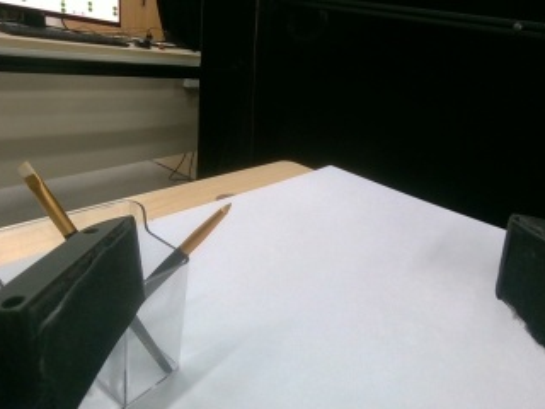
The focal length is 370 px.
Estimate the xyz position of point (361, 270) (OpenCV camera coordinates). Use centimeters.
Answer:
(9.7, 7.1, 39.6)

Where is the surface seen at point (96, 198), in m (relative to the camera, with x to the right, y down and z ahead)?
(-0.873, -0.030, 1.853)

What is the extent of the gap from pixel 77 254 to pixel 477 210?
4.322ft

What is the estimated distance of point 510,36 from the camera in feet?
3.35

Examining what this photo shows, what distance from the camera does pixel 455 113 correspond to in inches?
45.79

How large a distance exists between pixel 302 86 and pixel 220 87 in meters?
0.34

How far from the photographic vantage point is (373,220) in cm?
51.6

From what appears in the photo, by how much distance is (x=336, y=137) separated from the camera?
1.48 metres

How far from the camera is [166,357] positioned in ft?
0.76

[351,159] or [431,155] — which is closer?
[431,155]

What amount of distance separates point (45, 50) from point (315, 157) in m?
1.06

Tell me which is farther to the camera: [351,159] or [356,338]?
[351,159]

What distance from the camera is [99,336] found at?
0.07 m

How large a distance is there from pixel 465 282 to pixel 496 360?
0.12 metres

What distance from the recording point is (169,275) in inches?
8.07

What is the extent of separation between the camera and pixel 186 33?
2.00 m

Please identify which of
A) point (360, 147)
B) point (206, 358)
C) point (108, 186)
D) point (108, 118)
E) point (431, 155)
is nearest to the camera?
point (206, 358)

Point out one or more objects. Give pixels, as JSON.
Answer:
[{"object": "clear holder", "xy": [152, 314]}]
